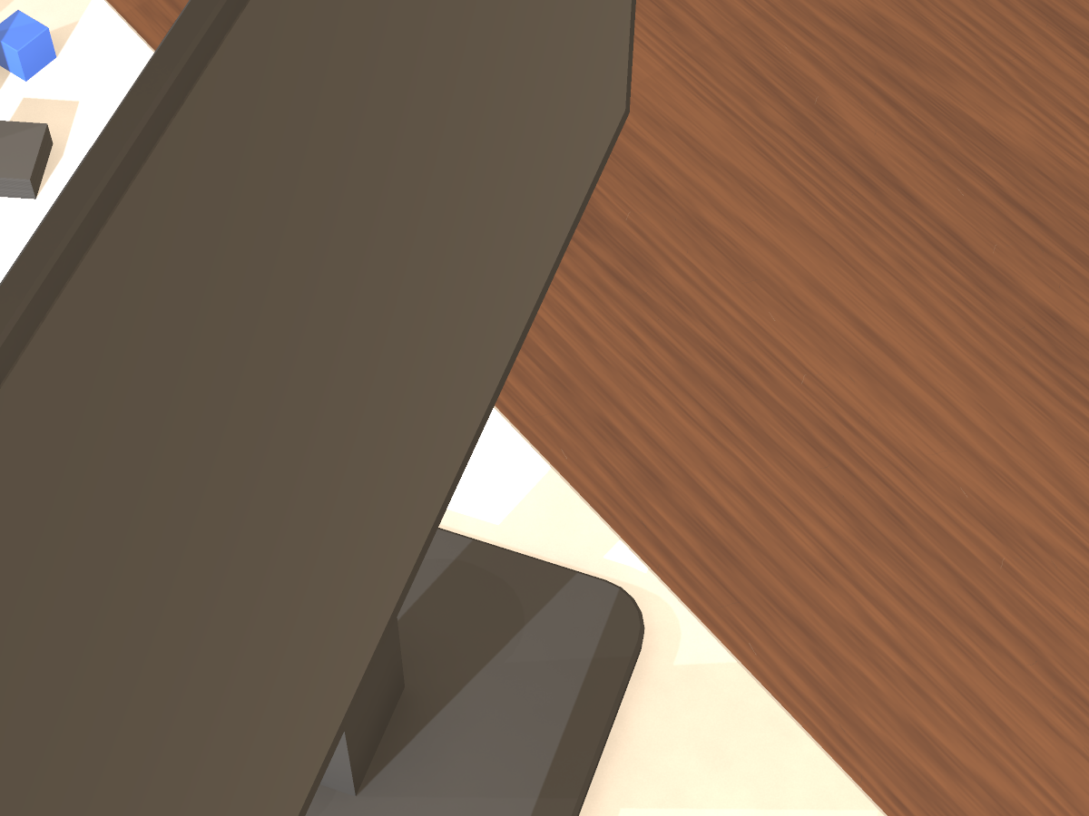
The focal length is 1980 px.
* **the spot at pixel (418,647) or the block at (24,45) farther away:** block at (24,45)
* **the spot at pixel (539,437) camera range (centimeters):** 178
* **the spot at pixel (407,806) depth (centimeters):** 83
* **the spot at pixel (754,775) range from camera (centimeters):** 85
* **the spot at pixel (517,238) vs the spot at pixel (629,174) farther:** spot at pixel (629,174)
